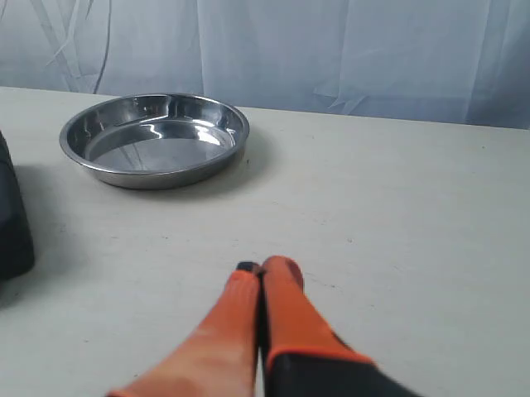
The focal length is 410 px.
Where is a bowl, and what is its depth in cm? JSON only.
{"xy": [155, 137], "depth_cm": 57.6}
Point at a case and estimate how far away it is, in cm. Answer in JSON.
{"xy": [12, 218], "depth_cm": 34.0}
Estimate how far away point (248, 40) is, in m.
0.688
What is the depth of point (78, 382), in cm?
27.4
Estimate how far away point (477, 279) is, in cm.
36.4
